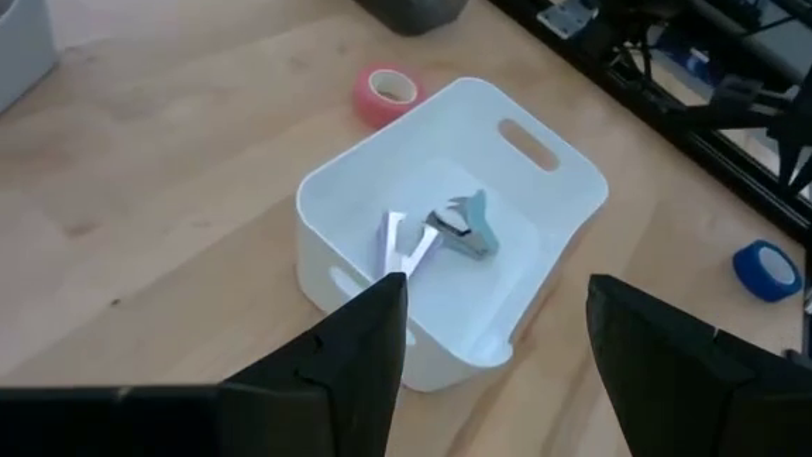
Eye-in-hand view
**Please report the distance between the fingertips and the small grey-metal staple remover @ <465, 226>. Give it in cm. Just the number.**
22.8

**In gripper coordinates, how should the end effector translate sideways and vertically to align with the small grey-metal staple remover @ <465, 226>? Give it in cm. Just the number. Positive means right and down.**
-0.1, 7.2

